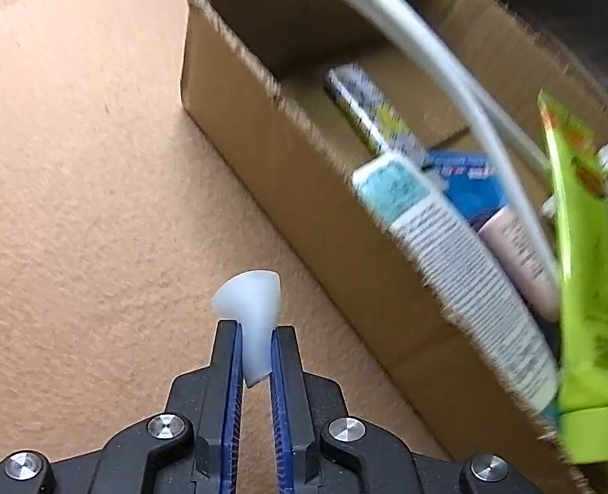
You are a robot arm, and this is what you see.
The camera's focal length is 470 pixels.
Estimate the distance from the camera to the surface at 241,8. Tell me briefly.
About 176 mm from the camera.
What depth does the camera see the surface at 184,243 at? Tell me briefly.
Close to 178 mm.
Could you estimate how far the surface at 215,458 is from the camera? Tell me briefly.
About 74 mm.
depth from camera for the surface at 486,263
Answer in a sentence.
It's about 161 mm away.
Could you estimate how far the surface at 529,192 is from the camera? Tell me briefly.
242 mm.
